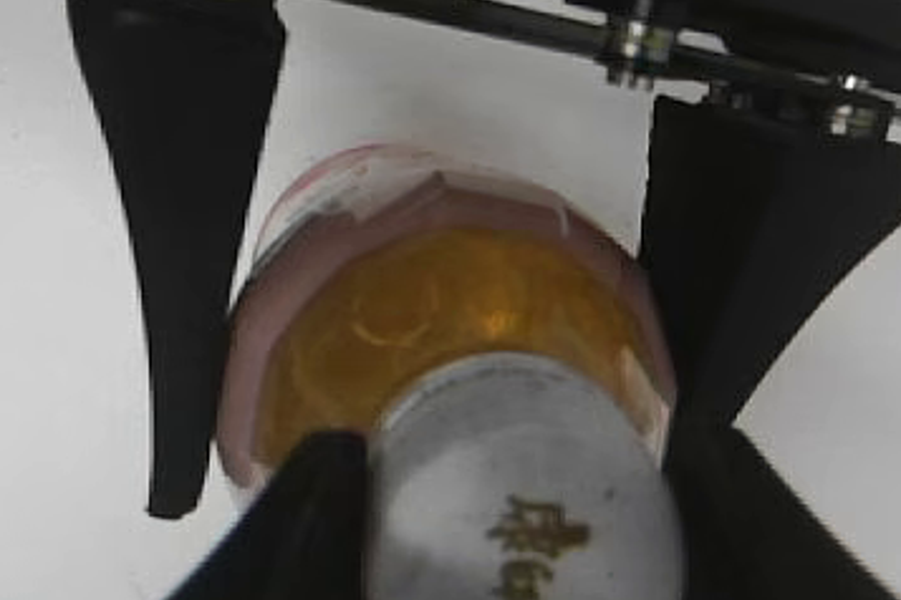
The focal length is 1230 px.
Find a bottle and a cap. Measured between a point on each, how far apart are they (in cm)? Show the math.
Bottle: pixel (435, 308), depth ≈ 14.9 cm
Cap: pixel (523, 568), depth ≈ 10.7 cm
Gap across the image ≈ 2.4 cm
Depth gap = 14.9 - 10.7 = 4.2 cm
Distance = √(gap across the image² + depth gap²) = √(2.4² + 4.2²) = 4.8 cm
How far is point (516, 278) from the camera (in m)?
0.152
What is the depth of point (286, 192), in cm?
31.5
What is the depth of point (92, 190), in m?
0.307
